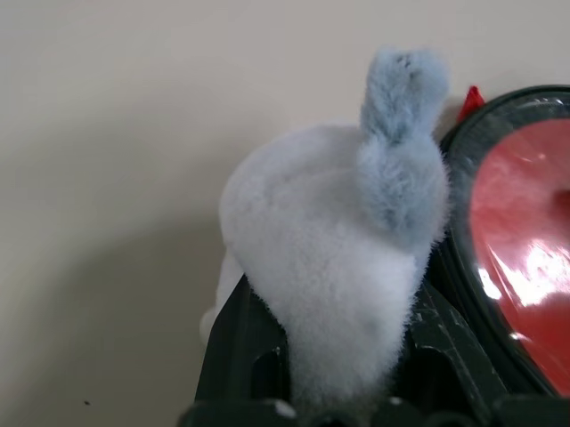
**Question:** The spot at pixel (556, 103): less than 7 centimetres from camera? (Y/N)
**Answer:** N

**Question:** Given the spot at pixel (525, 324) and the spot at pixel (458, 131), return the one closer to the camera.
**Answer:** spot at pixel (525, 324)

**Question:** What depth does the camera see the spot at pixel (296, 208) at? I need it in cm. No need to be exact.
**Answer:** 7

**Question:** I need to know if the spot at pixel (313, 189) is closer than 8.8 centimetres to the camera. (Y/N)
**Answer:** Y

